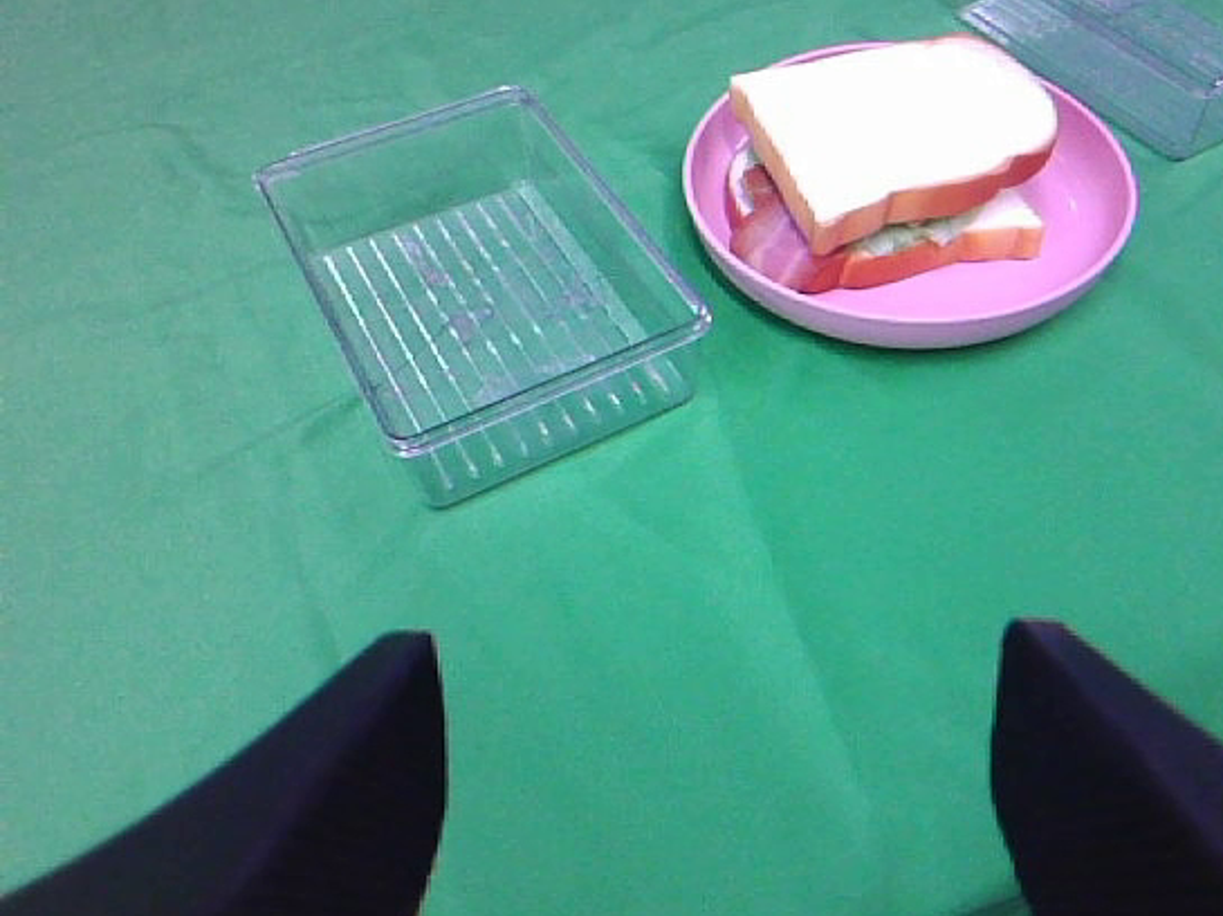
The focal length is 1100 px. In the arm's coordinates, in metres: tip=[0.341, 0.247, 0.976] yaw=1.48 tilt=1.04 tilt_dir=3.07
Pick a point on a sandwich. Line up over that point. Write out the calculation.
Sandwich: pixel (885, 160)
Going straight down, the gripper lands: below the picture
Gap right in the picture ~ 0.076 m
Gap up in the picture ~ 0.343 m
Picture right, in the arm's axes = (cos(yaw), sin(yaw)) = (cos(1.48), sin(1.48)) = (0.091, 0.996)
Picture up, in the arm's axes = (-sin(yaw), cos(yaw)) = (-0.996, 0.091)
Move = gap right * picture right + gap up * picture up = 0.076 * (0.091, 0.996) + 0.343 * (-0.996, 0.091) = (-0.335, 0.107) m
Goal = tip + move = (0.341, 0.247) + (-0.335, 0.107) = (0.006, 0.354) m
Length of the move = sqrt((-0.335)**2 + 0.107**2) = 0.352 m
Lined up before the move (within 0.02 m)? 0.352 >= 0.02, so no
